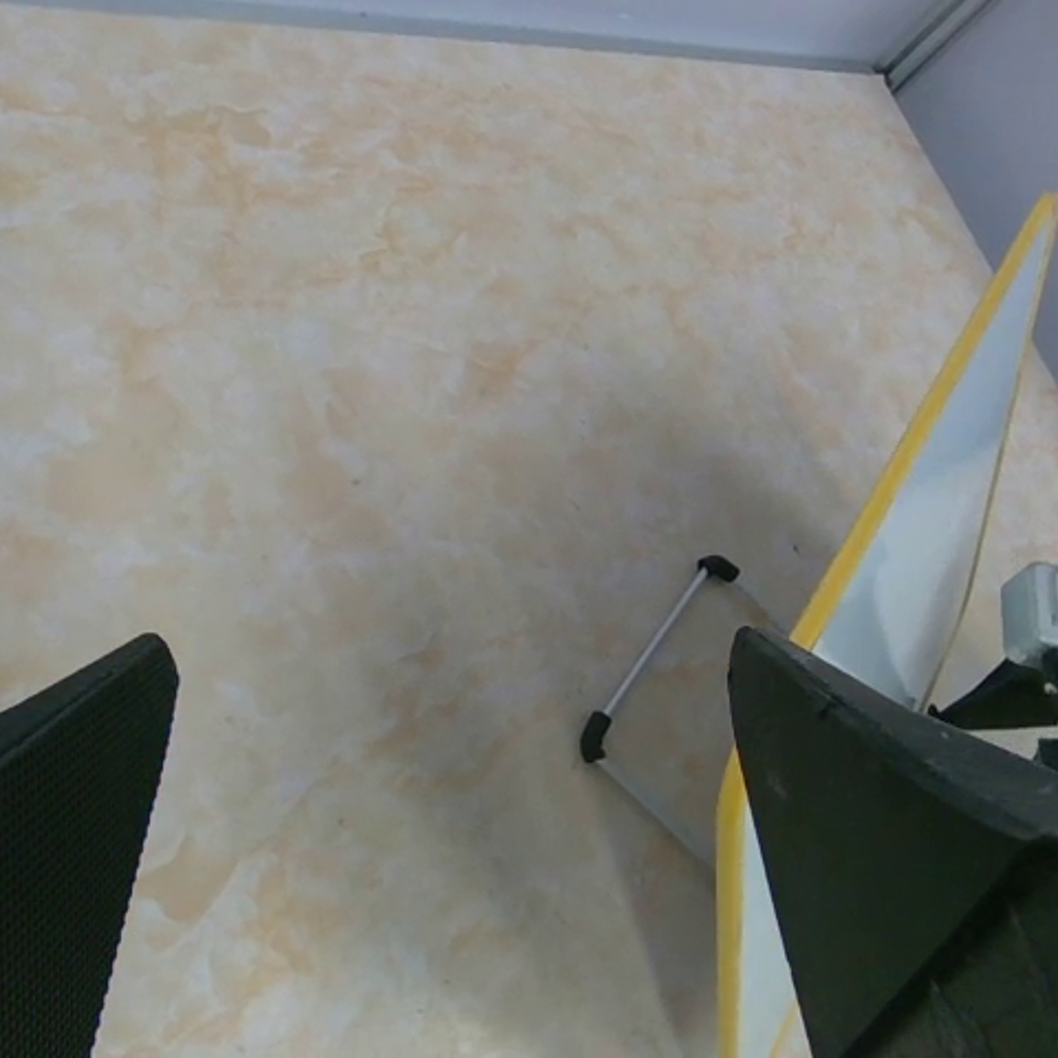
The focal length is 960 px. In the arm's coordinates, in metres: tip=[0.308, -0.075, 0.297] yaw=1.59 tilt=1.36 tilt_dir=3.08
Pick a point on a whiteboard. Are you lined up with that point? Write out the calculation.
Whiteboard: at (887, 605)
Spot straight below the gripper: (187, 874)
Gap right in the picture ≈ 0.192 m
Gap up in the picture ≈ 0.073 m
Picture right, in the arm's axes = (cos(yaw), sin(yaw)) = (cos(1.59), sin(1.59)) = (-0.019, 1.000)
Picture up, in the arm's axes = (-sin(yaw), cos(yaw)) = (-1.000, -0.019)
Move = gap right * picture right + gap up * picture up = 0.192 * (-0.019, 1.000) + 0.073 * (-1.000, -0.019) = (-0.077, 0.191) m
New position = tip + move = (0.308, -0.075) + (-0.077, 0.191) = (0.231, 0.116) m
Distance to move = sqrt((-0.077)^2 + 0.191^2) = 0.206 m
Lined up (within 0.02 m)? 0.206 >= 0.02, so no
